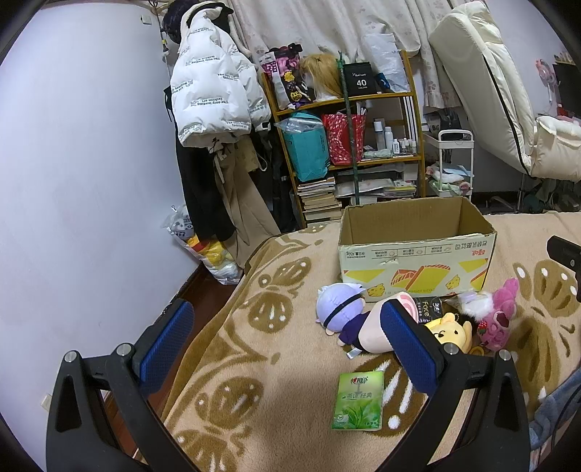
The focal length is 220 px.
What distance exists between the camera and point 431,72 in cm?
74.4

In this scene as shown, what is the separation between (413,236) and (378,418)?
13.39 inches

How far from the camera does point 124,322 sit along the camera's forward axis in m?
0.736

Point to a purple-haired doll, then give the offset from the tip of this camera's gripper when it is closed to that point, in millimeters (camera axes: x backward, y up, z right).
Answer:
(339, 308), offset (-155, -62, 70)

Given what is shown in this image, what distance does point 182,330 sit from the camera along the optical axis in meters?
0.087

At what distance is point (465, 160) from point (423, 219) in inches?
38.89

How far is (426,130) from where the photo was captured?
0.912 metres

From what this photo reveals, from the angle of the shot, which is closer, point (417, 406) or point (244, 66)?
point (417, 406)

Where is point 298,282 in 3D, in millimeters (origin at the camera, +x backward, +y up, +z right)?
(-438, -91, 22)

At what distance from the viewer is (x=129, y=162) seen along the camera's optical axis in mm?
804

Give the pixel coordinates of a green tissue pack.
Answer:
(357, 399)

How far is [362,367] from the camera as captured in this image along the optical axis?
0.246 m

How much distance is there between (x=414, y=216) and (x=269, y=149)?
3.154 ft

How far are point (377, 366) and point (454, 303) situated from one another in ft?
0.489

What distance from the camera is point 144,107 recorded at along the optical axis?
84.2 centimetres

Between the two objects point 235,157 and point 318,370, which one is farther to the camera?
point 235,157

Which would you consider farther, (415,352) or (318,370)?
(318,370)

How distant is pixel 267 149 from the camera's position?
3.810 ft

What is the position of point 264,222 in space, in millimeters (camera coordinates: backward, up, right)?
(-1137, 70, -119)
